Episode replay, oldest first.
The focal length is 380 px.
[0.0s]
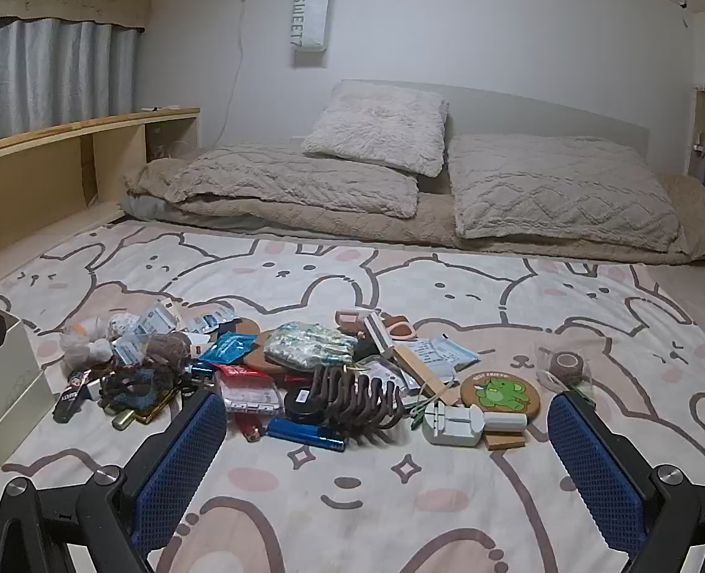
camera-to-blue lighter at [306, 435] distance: 14.0 in
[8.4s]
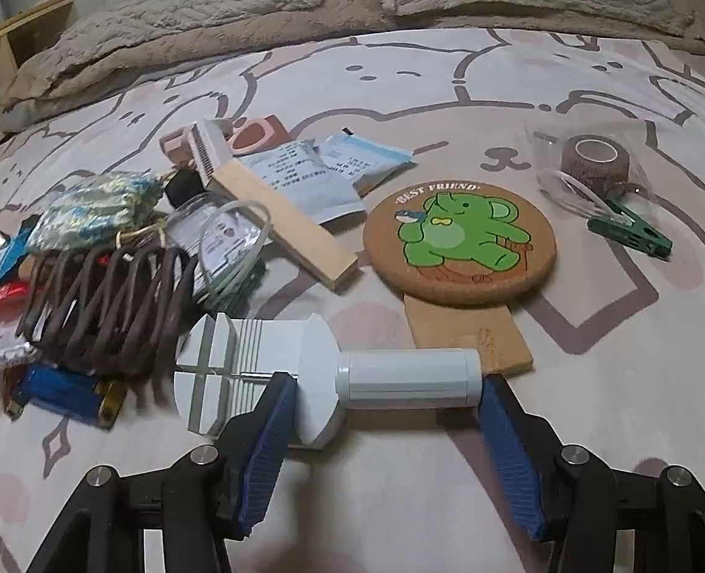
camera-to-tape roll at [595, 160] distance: 7.3 in
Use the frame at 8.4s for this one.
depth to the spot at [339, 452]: 4.9 in
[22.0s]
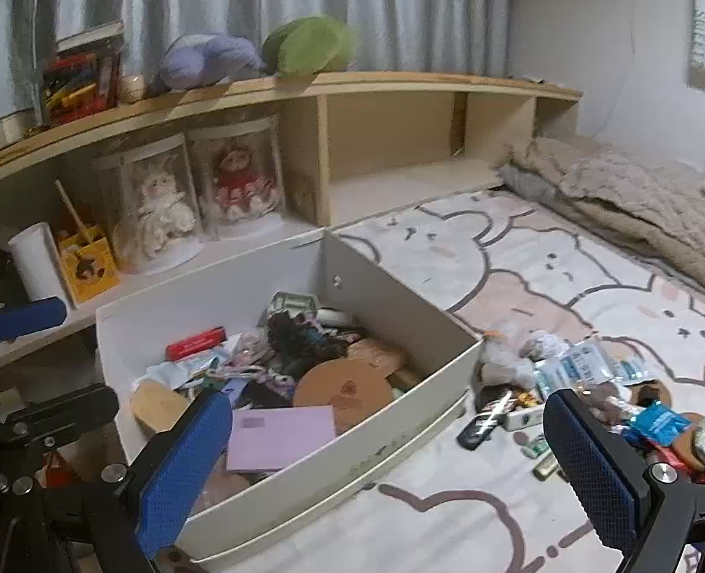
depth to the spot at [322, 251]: 19.7 in
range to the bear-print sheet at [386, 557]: 10.2 in
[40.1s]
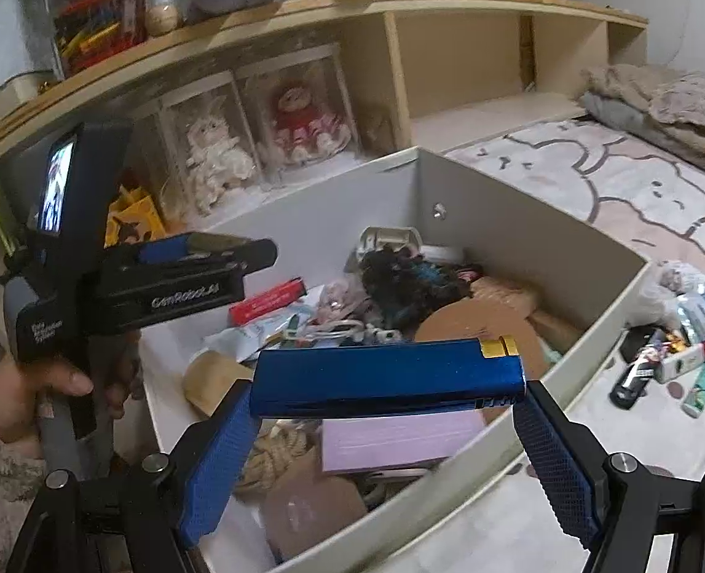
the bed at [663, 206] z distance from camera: 17.3 in
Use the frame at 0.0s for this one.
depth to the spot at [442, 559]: 9.1 in
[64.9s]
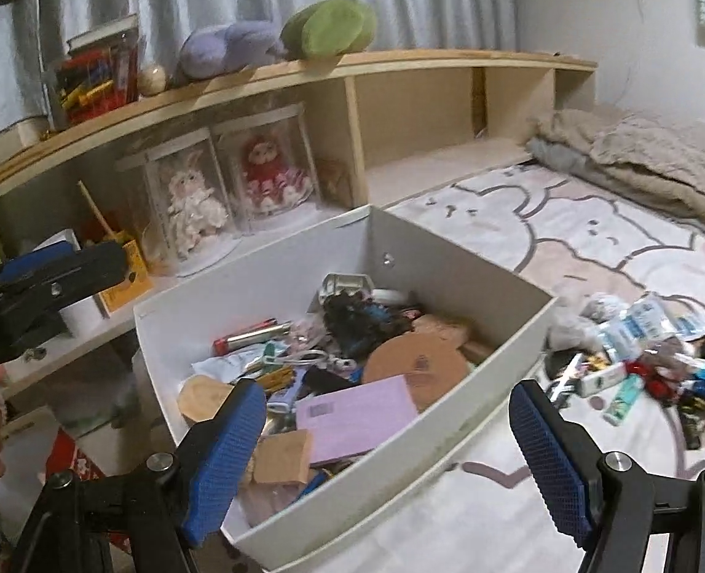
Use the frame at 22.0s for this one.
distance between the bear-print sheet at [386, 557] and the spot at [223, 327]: 12.8 in
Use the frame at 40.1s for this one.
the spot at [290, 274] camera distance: 14.6 in
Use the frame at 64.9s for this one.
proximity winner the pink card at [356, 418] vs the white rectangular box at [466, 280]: The pink card
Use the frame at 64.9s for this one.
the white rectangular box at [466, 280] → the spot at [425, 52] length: 18.9 in
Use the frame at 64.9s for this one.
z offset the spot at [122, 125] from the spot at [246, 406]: 11.1 in
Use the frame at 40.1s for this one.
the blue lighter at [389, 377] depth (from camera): 4.1 in
